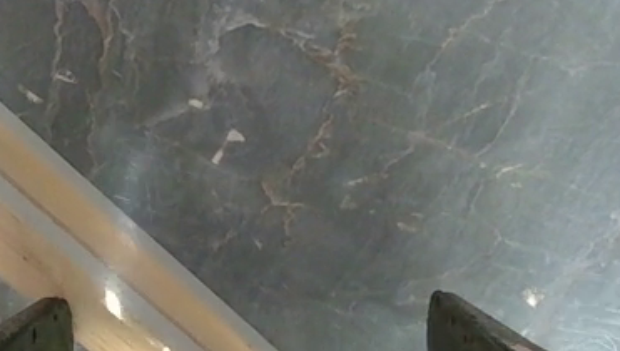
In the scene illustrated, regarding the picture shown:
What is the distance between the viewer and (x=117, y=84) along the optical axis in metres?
0.146

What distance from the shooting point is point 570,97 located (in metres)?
0.143

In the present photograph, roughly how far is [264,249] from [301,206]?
1.4 centimetres

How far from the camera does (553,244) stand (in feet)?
0.513

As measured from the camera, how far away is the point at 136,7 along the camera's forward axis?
0.140 metres

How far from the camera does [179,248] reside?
0.530ft

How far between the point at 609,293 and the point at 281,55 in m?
0.088

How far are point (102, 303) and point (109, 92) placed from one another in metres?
0.047

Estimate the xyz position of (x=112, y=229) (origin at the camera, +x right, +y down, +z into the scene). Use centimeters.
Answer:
(-4.5, 1.2, 16.0)

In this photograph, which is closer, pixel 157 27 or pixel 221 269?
pixel 157 27

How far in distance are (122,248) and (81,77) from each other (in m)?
0.040

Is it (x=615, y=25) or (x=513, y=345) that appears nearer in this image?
(x=513, y=345)

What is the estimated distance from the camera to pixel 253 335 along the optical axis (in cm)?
17.0

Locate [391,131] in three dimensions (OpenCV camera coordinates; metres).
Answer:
(0.016, -0.009, 0.148)

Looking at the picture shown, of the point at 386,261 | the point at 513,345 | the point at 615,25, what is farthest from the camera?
the point at 386,261

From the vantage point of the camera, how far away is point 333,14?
139 mm

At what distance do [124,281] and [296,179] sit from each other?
48 millimetres

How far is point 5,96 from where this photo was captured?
0.488ft

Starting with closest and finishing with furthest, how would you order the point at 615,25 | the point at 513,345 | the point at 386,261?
the point at 513,345
the point at 615,25
the point at 386,261

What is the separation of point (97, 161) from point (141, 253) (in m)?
0.024

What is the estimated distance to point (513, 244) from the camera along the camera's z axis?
0.157 metres

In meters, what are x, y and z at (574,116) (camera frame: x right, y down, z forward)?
(0.051, -0.011, 0.145)
